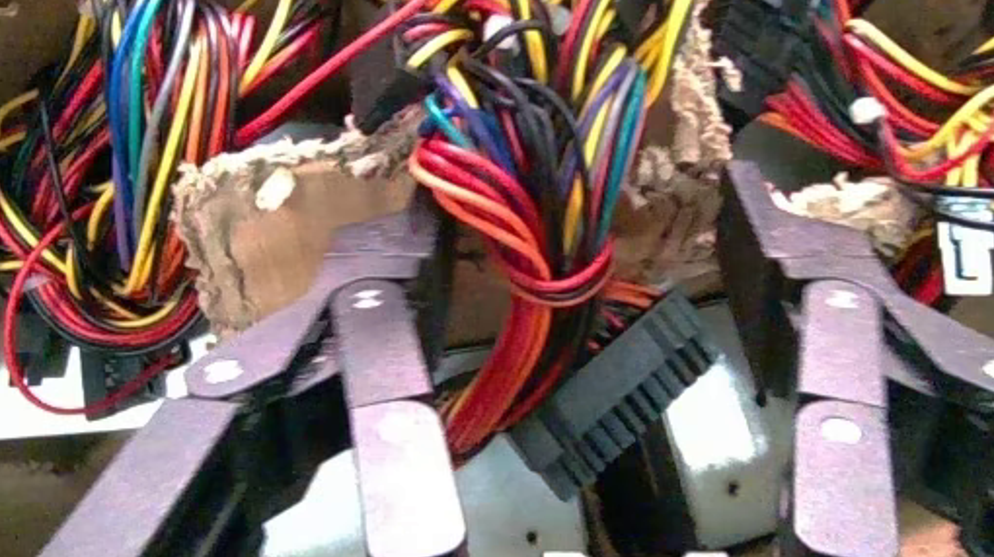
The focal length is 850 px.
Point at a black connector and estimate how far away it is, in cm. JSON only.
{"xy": [585, 423], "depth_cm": 17.2}
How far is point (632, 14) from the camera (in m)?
0.153
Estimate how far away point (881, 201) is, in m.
0.173
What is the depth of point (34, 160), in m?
0.189
